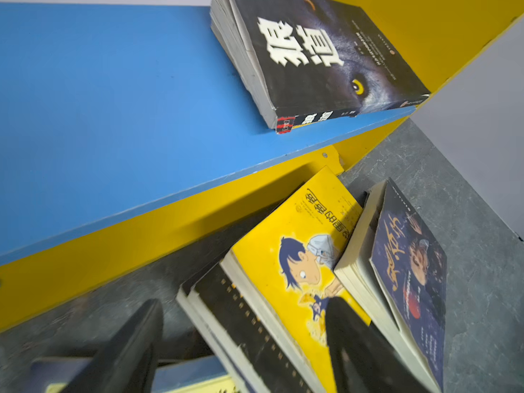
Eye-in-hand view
which side of the image does the cover at (408, 255) need to move toward to line up with the gripper? Answer: left
Please state whether the black wolf-cover book at (334, 68) is down or up from the yellow cartoon book at (253, 306) in the image frame. Answer: up
The black wolf-cover book at (334, 68) is the destination. Which way should the yellow cartoon book at (253, 306) be pushed: left or right? Answer: right
is the yellow cartoon book at (253, 306) farther from the camera than the cover at (408, 255) or closer? one word please Answer: closer
